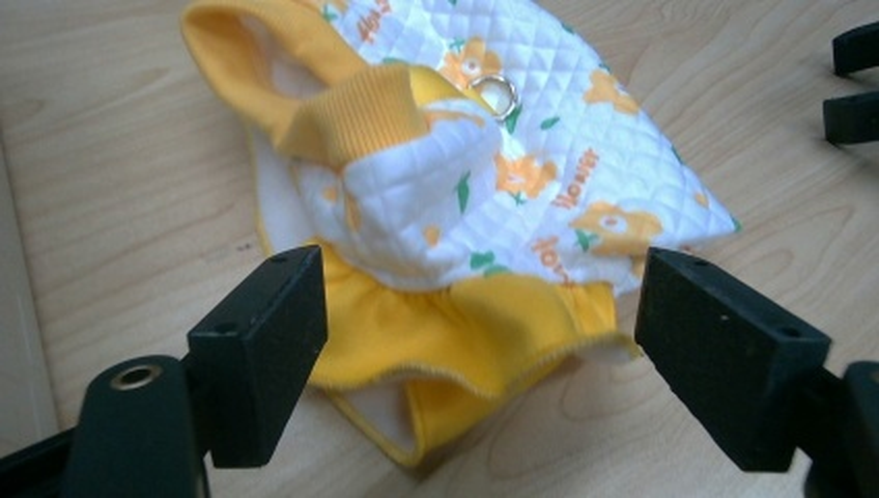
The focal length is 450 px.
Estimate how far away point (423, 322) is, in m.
0.130
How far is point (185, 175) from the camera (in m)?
0.178
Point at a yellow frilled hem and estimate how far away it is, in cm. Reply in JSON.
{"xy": [467, 333], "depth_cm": 12.2}
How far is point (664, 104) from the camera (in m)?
0.233
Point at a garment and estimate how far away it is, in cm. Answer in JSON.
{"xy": [537, 156], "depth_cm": 17.4}
